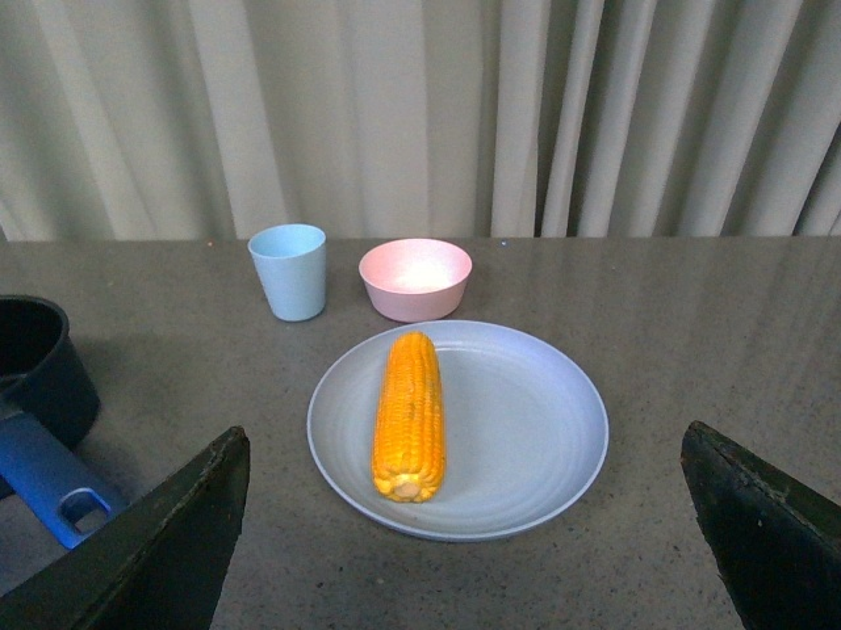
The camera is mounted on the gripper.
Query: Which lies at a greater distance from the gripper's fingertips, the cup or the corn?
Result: The cup.
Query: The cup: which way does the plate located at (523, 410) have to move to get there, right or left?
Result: Left.
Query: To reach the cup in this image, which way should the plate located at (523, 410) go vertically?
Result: Up.
